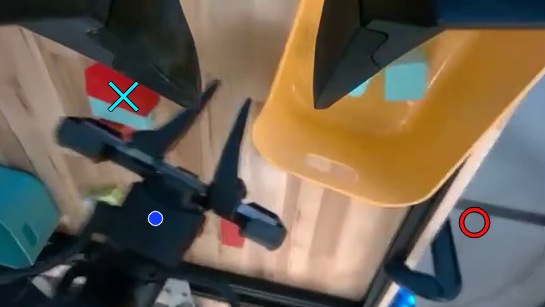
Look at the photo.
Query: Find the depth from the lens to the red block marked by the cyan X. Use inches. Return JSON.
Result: {"estimate_in": 12.3}
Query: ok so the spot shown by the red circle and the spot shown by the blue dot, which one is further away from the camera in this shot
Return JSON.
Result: {"estimate": "spot shown by the red circle"}
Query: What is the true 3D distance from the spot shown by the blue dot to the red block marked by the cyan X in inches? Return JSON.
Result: {"estimate_in": 5.6}
